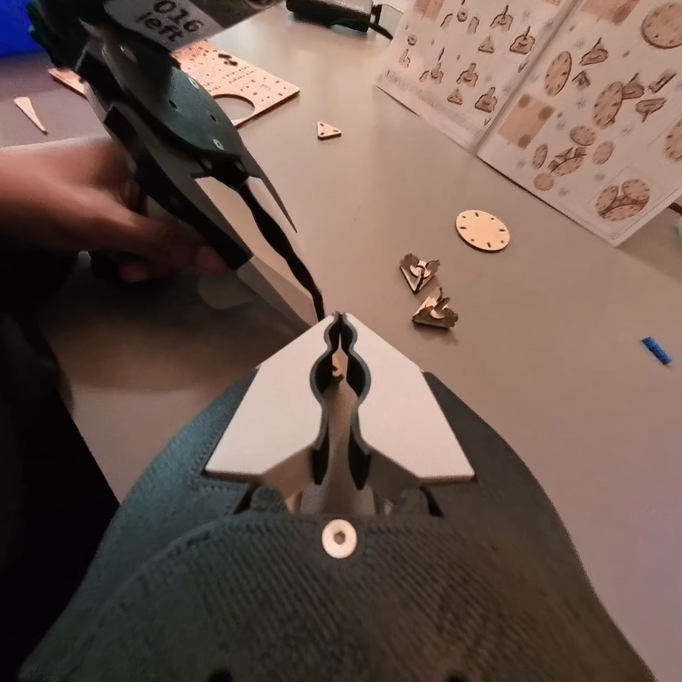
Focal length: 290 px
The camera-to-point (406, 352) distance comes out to 21 cm.
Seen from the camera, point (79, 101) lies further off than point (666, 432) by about 8 cm.
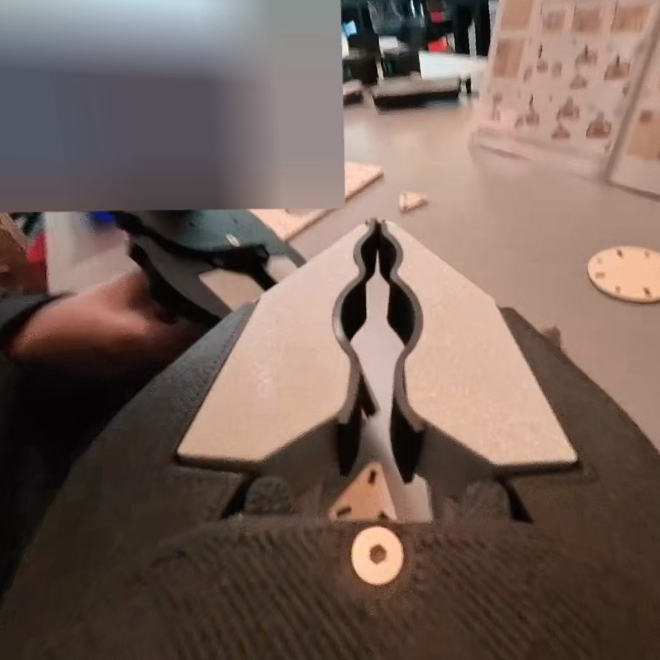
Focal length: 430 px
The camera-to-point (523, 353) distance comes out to 8 cm.
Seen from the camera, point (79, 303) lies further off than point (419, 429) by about 18 cm.
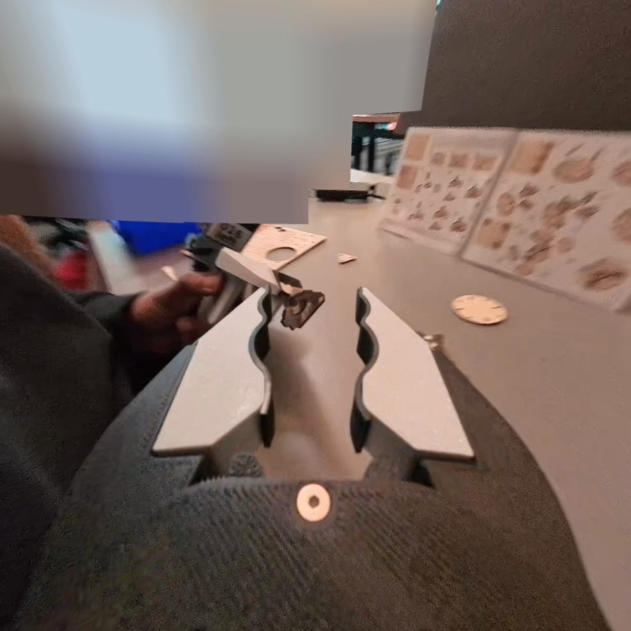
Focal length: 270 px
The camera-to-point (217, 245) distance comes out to 21 cm.
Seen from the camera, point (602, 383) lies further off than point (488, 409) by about 17 cm.
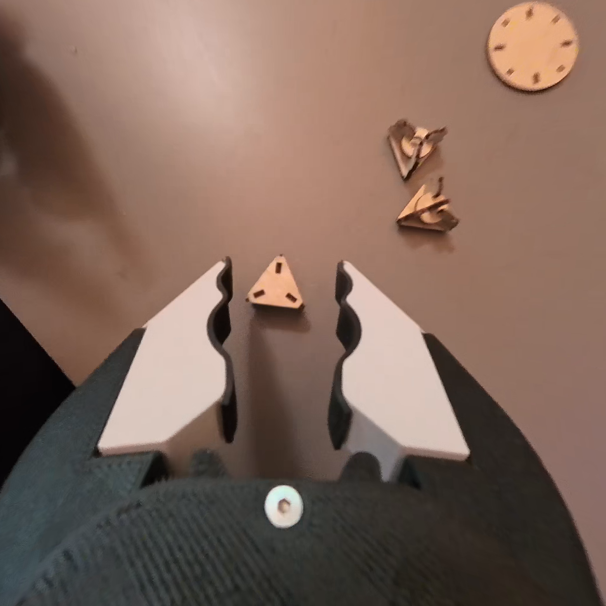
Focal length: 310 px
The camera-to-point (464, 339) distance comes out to 19 cm.
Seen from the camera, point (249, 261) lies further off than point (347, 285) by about 7 cm.
